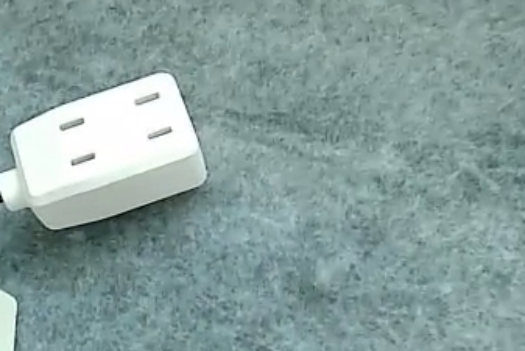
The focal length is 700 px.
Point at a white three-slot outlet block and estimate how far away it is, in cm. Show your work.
Position in the image: (105, 152)
Edges: (11, 185), (191, 125)
Apparent size = √((191 - 11)² + (185 - 125)²) = 190 px
Actual size ≈ 5.1 cm
Distance from the camera = focal length · actual size / apparent size = 700 · 5.1 / 190 = 18.8 cm
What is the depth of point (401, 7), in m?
0.207
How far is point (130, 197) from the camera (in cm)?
19.3
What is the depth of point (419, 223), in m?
0.189
